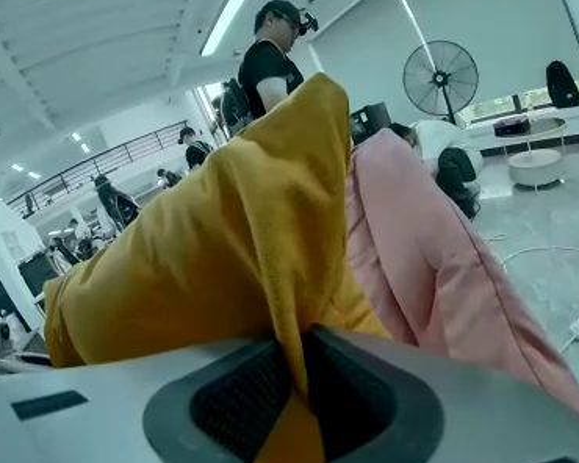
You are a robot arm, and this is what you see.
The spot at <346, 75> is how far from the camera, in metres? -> 3.236 m
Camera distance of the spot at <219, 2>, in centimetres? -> 192.9 cm
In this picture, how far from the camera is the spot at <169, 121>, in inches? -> 243.4 in
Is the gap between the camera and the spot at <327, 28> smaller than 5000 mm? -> Yes
